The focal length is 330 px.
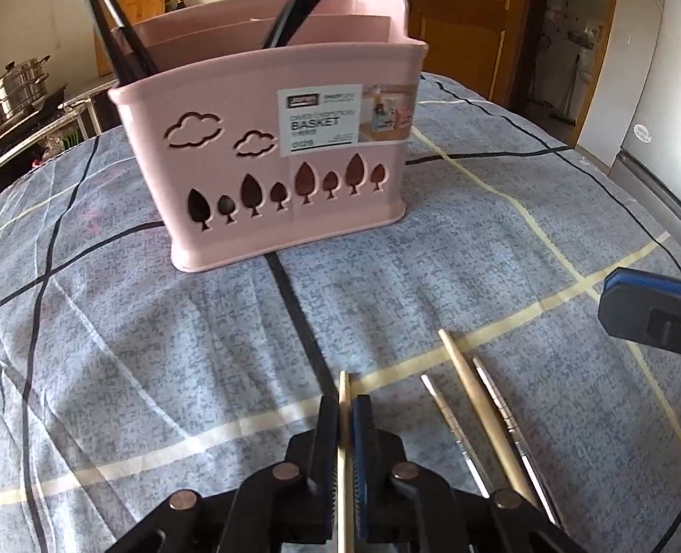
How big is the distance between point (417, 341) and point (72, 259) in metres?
0.231

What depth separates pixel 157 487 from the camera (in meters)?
0.093

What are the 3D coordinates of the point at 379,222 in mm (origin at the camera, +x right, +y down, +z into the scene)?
(22, -32, 193)

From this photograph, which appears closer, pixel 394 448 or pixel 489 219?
pixel 394 448

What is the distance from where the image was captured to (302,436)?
9.2 centimetres

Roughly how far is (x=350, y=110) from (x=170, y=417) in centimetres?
15.5

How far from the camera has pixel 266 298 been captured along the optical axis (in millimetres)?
155

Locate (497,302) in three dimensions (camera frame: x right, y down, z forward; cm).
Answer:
(8.1, 1.2, 15.7)

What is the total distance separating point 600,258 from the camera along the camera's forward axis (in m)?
0.183

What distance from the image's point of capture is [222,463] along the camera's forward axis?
0.338 ft

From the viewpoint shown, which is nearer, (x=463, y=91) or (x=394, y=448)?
(x=394, y=448)

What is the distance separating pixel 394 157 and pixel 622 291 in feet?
0.424

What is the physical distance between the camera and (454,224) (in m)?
0.196

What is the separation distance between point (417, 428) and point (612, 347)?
126mm

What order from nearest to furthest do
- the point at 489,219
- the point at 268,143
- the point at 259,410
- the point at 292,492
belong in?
1. the point at 292,492
2. the point at 259,410
3. the point at 268,143
4. the point at 489,219

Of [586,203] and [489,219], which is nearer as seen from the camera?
[489,219]

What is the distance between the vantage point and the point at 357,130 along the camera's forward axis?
0.495 ft

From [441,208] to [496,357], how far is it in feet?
0.350

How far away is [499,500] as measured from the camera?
57 mm

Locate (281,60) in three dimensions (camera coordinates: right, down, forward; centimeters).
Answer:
(-2.3, -8.8, 11.2)

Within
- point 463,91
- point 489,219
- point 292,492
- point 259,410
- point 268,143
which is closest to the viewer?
point 292,492

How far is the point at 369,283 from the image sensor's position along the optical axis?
0.533 feet

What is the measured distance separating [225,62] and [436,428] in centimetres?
16.4
